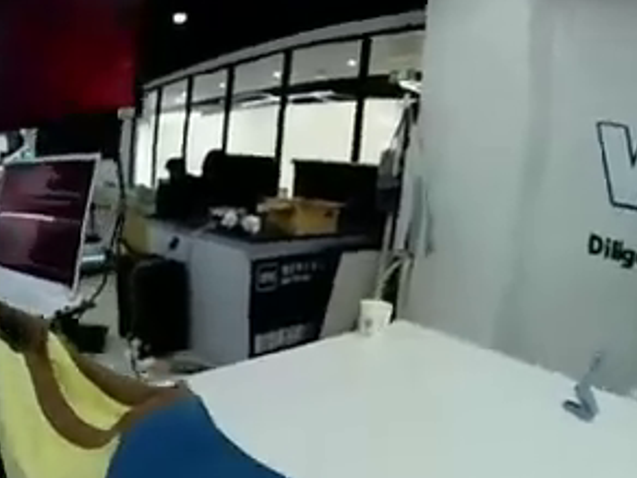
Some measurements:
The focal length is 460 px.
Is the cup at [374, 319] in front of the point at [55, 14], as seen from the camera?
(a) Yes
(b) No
(b) No
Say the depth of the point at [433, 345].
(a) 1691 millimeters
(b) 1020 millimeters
(b) 1020 millimeters
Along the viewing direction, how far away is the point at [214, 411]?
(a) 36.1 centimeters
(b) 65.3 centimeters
(b) 65.3 centimeters
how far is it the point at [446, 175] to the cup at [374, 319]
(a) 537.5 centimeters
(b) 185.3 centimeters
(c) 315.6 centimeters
(b) 185.3 centimeters
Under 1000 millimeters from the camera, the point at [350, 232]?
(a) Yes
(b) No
(b) No
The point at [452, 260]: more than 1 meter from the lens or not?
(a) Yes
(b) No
(a) Yes
